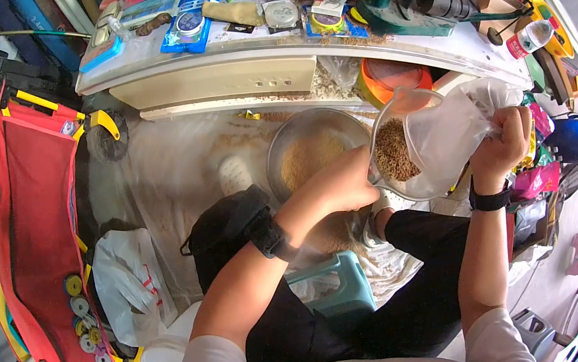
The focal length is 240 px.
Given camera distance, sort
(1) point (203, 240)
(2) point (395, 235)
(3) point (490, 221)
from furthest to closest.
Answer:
(2) point (395, 235) → (1) point (203, 240) → (3) point (490, 221)

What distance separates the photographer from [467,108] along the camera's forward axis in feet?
0.687

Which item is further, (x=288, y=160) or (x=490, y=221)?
(x=288, y=160)

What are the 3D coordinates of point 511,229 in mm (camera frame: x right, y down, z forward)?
(845, 186, 594)

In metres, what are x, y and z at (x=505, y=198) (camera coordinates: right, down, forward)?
(0.279, 0.023, 0.212)

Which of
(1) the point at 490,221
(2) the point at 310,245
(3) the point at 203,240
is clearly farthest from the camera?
(2) the point at 310,245

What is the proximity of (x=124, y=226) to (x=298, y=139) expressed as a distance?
77.6 cm

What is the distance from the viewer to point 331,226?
77.8cm

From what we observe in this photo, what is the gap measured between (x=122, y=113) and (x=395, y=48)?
0.982m

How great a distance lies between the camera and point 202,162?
0.816 meters

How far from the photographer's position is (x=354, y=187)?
0.882 feet

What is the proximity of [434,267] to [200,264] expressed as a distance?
1.387 feet

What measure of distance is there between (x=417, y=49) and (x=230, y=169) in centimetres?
63.6

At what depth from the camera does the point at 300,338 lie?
14.30 inches

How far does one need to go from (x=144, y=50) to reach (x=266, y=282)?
50.2cm

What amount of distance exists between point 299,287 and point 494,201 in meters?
0.727

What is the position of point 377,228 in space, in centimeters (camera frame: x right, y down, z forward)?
(27.7, 15.1, 70.6)

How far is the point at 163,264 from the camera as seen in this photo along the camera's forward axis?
77.5 centimetres

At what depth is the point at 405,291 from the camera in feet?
1.313

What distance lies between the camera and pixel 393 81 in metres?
0.610

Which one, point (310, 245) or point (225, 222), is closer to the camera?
point (225, 222)

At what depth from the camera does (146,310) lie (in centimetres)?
62.4
